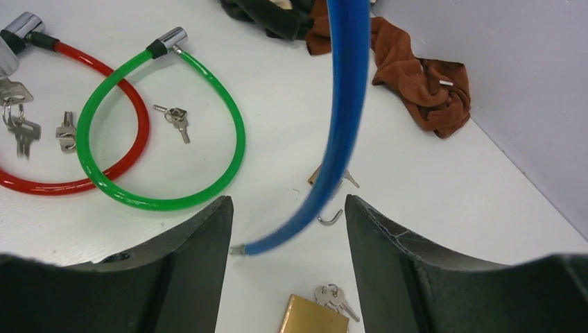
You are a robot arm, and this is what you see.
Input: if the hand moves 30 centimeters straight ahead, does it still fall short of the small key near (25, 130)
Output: no
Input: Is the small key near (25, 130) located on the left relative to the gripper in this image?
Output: yes
